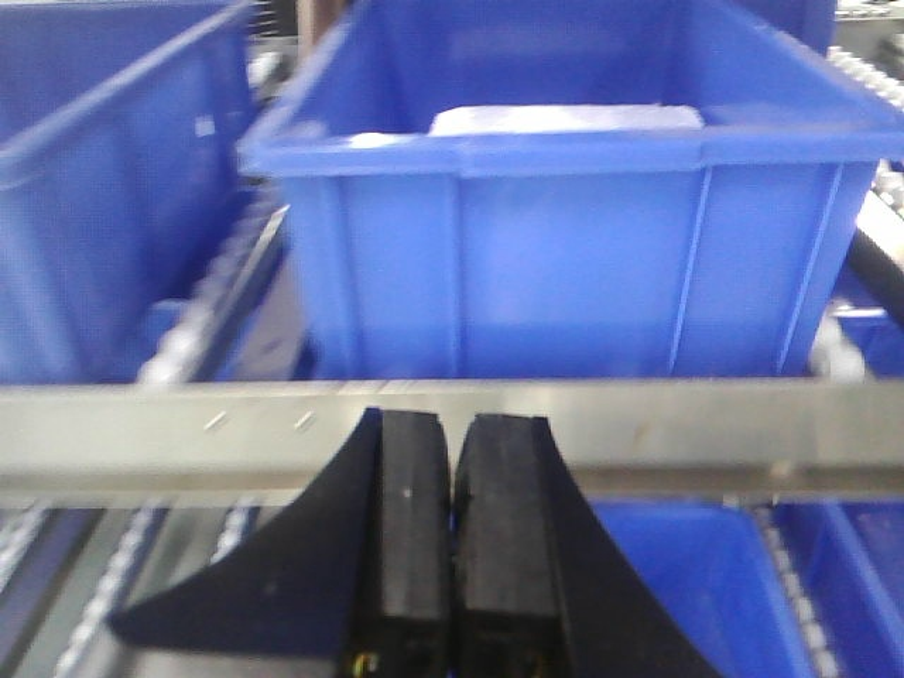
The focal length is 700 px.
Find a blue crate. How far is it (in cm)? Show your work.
Pixel: (579, 240)
Edges: (278, 189), (867, 189)
Size in pixels = 867 − 278 = 589 px
Actual size ≈ 33.1 cm
Depth = focal length × actual size ÷ size in pixels = 700 × 33.1 ÷ 589 = 39.3 cm
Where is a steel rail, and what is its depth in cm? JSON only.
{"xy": [678, 431], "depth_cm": 44.8}
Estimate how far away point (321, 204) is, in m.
0.403
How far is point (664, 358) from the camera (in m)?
0.455
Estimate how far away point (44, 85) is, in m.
0.782
